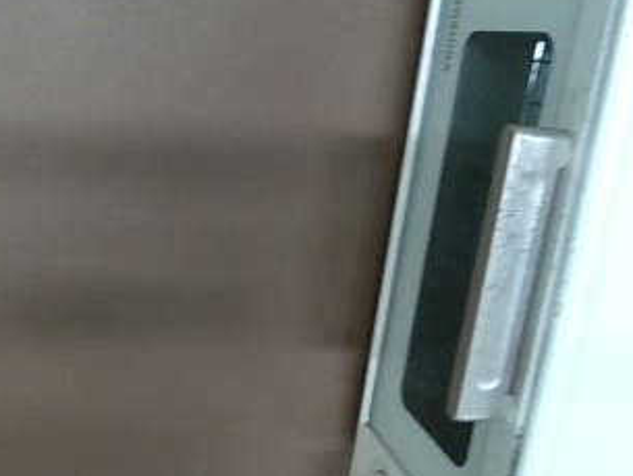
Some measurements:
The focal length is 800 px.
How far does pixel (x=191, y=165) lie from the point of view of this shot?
Depth: 49.7 cm.
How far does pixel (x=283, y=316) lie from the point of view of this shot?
Depth: 54.4 cm.
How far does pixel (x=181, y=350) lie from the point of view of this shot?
Depth: 52.7 cm.
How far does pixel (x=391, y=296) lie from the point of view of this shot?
Depth: 53.0 cm.
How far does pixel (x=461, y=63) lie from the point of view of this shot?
Depth: 45.6 cm.
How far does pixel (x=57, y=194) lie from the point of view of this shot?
Depth: 47.5 cm.
